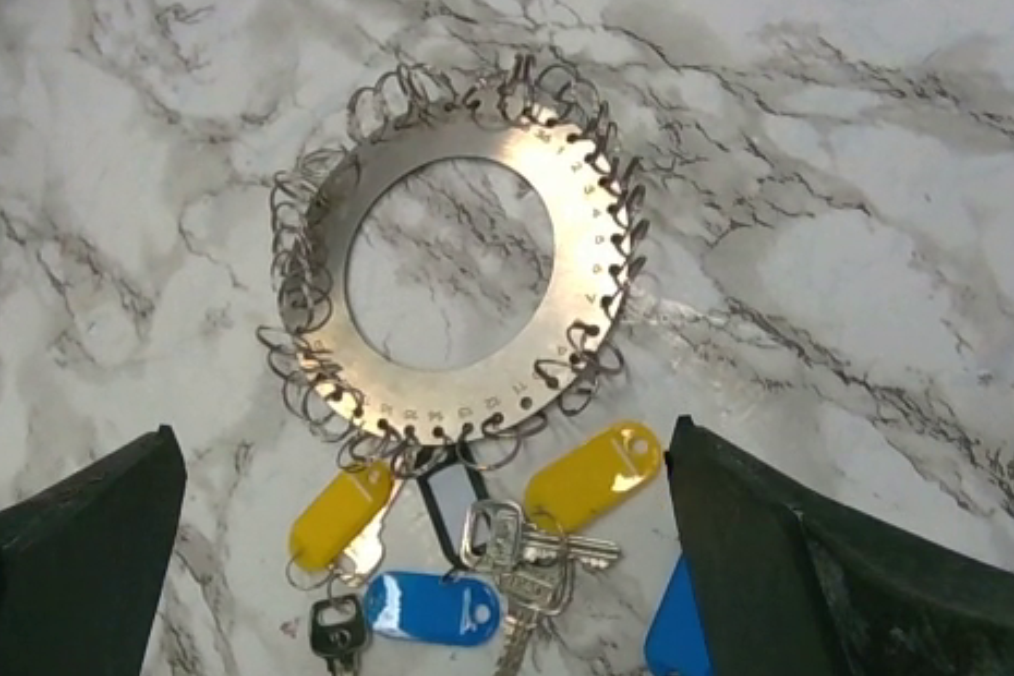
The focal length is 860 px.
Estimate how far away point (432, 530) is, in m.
0.300
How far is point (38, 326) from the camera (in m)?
0.403
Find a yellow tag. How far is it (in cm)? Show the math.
Location: (598, 474)
Edge pixels: (531, 517), (657, 438)
Size in the image = sqrt((657 - 531)^2 + (517 - 438)^2) = 149 px
True size: about 4.9 cm
Depth = focal length * true size / size in the image = 860 * 4.9 / 149 = 28.3 cm
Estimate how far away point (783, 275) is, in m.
0.279
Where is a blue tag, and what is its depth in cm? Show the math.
Location: (411, 605)
Edge pixels: (364, 603), (501, 614)
Size in the image = sqrt((501 - 364)^2 + (614 - 603)^2) = 137 px
True size: about 4.9 cm
Depth = focal length * true size / size in the image = 860 * 4.9 / 137 = 30.8 cm
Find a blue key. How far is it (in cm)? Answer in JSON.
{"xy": [677, 648], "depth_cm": 25.6}
